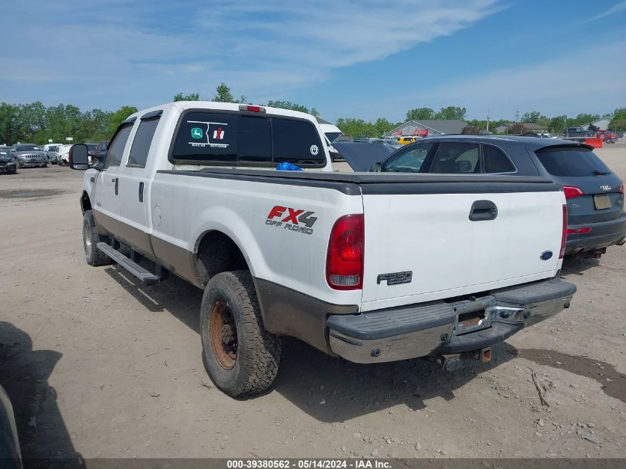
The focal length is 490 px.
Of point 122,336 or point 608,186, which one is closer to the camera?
point 122,336

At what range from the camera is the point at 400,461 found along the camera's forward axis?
281 cm

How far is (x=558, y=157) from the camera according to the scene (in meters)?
5.93

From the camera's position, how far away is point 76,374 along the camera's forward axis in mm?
3844

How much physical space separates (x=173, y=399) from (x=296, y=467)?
3.79ft

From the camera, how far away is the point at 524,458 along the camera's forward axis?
2.83 meters

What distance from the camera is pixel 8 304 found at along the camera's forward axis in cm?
550

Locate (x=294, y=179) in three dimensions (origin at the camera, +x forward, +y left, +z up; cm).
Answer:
(280, 10, 31)

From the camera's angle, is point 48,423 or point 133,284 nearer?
point 48,423

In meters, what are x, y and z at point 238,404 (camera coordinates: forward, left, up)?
(3.41, 0.52, -1.18)

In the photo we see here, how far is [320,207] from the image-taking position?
2.55 m

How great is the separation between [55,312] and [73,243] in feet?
12.2

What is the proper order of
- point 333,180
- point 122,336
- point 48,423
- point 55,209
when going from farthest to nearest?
1. point 55,209
2. point 122,336
3. point 48,423
4. point 333,180

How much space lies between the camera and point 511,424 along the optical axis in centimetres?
317

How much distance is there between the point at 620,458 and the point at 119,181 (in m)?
4.92

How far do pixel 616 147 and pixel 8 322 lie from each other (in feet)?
191

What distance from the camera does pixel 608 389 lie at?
3603 mm

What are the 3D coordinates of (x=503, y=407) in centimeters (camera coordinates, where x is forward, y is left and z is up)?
(337, -131, -119)

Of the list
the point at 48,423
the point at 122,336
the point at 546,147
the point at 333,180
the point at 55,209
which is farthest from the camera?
the point at 55,209

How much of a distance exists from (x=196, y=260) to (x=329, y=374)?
137 cm

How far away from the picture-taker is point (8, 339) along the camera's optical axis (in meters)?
4.53

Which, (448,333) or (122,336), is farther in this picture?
(122,336)

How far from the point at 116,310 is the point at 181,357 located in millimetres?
1510
